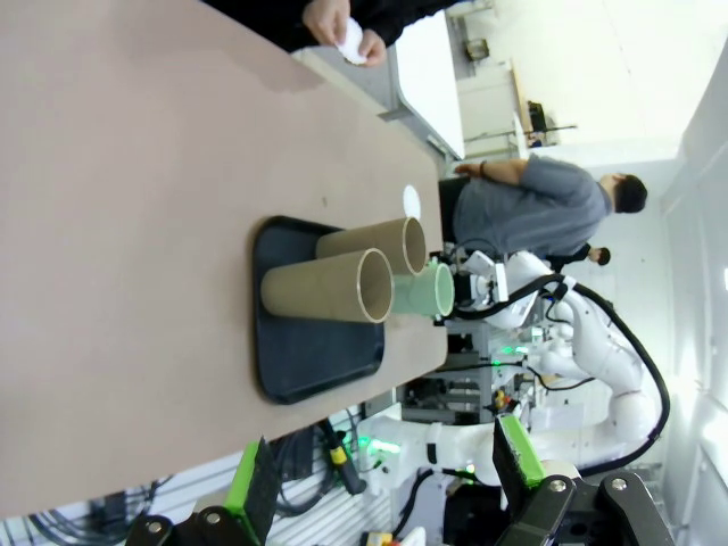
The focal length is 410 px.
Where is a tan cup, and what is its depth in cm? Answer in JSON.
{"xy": [347, 287], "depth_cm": 45.3}
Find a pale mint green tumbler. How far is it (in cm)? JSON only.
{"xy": [425, 292], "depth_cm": 65.3}
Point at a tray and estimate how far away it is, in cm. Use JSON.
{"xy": [307, 357], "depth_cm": 61.2}
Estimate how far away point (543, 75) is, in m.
3.91
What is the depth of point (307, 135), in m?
0.62
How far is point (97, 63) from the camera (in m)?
0.32
